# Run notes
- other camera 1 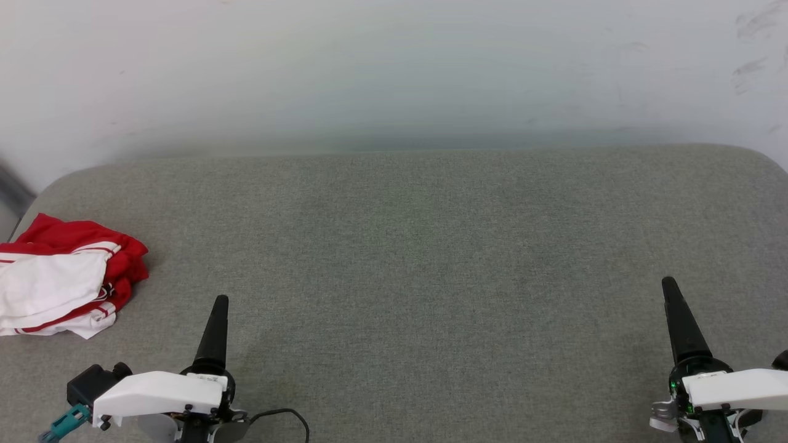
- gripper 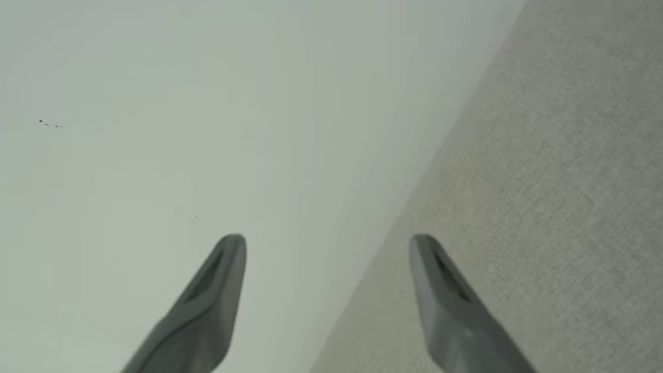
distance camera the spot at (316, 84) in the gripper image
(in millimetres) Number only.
604
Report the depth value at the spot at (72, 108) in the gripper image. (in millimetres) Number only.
626
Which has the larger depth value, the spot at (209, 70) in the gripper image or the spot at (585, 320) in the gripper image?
spot at (209, 70) in the gripper image
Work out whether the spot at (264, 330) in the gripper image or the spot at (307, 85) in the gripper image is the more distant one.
spot at (264, 330) in the gripper image
